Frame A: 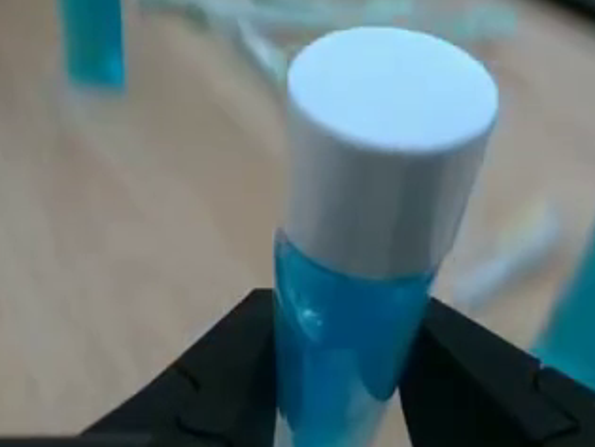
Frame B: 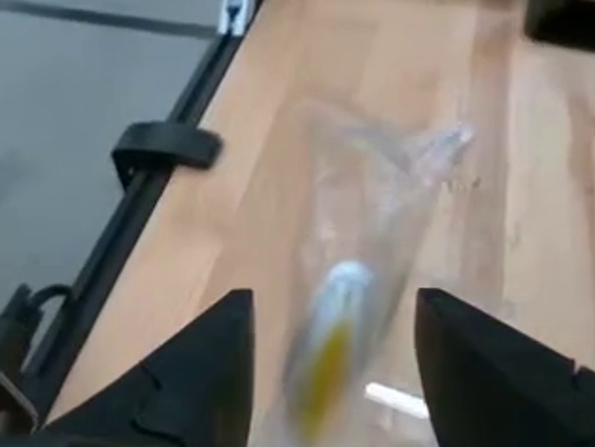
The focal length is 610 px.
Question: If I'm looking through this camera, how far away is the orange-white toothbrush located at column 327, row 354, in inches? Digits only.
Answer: 10.8

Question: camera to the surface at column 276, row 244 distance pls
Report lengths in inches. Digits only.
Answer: 12.3

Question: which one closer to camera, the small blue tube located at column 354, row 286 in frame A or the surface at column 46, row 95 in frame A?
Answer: small blue tube located at column 354, row 286 in frame A

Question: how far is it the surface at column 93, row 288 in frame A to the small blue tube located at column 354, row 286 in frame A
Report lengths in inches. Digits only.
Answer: 6.6

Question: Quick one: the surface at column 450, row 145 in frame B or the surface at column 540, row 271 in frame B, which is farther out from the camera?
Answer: surface at column 450, row 145 in frame B

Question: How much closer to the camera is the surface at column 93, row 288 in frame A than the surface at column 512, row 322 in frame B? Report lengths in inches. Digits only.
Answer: 2.7

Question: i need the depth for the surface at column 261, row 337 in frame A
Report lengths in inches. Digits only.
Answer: 3.3

